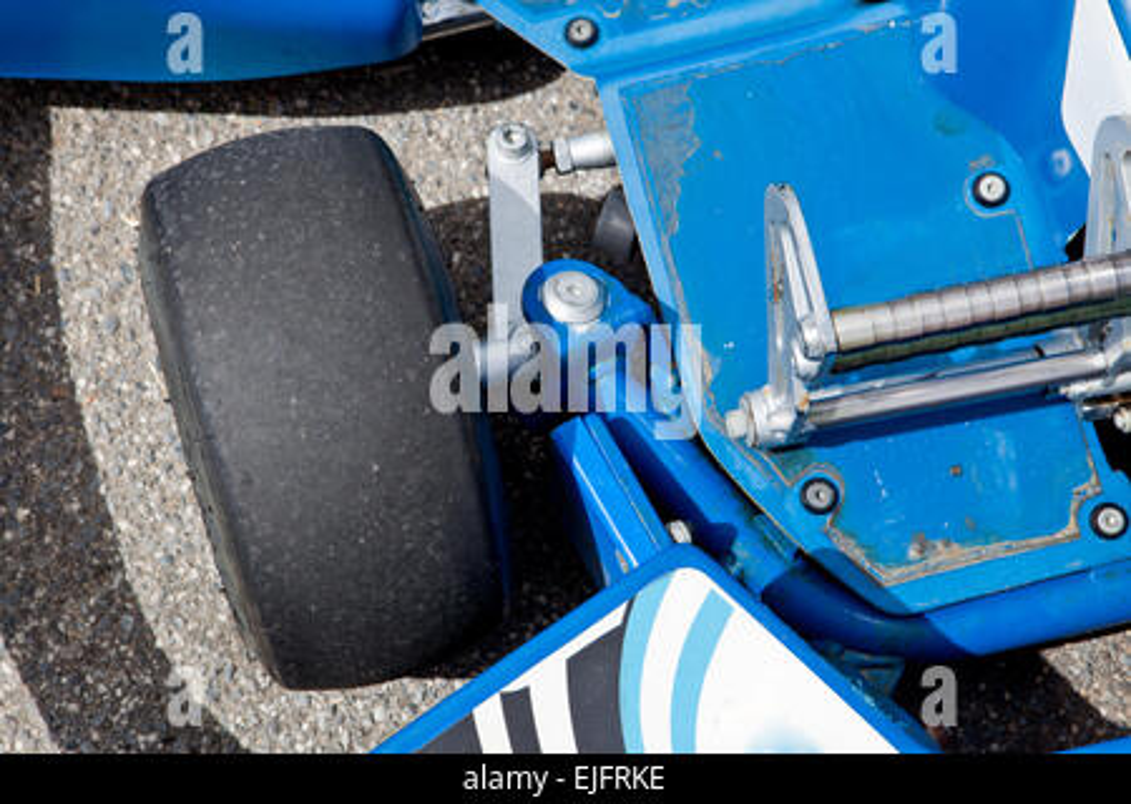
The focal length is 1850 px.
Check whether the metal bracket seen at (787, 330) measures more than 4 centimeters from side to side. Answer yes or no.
no
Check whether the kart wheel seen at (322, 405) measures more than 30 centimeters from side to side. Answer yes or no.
no
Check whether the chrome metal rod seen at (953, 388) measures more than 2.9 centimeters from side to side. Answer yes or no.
no
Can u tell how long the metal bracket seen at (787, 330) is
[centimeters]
11 centimeters
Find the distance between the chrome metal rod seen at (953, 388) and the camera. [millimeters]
884 millimeters
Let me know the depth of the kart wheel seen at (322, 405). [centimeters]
84 centimeters
